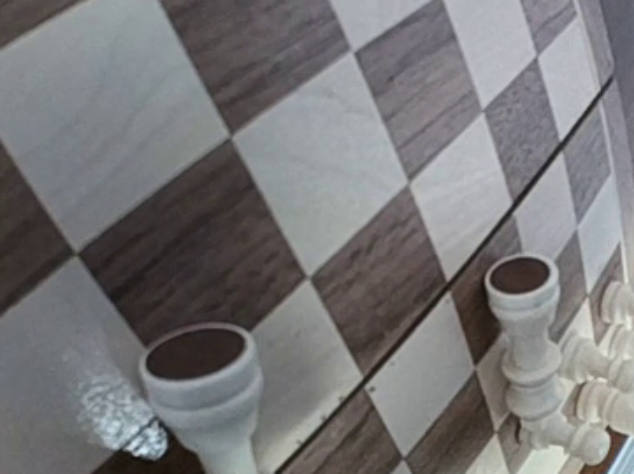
deeper of the spot at x=515, y=111 and the spot at x=633, y=258	spot at x=633, y=258
the spot at x=118, y=466 z distance from camera (metres)	0.087
d(the spot at x=541, y=232, the spot at x=118, y=466) (metres)	0.125
the spot at x=541, y=232 camera depth (metres)	0.159
estimated depth of the spot at x=439, y=7 (metres)	0.119
sensor-to-spot at x=527, y=185 distance (metres)	0.150
the spot at x=515, y=111 to the spot at x=527, y=185 straight line (metres)	0.020
distance from camera to the spot at x=434, y=114 (metres)	0.122
